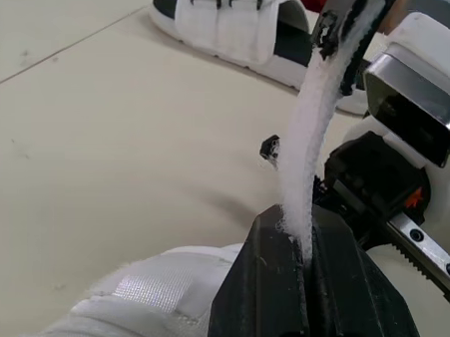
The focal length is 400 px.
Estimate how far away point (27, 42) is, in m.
0.33
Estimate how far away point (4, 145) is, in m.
0.23
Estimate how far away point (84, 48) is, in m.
0.34
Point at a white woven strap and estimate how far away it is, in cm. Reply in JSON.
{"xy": [226, 17], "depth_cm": 35.7}
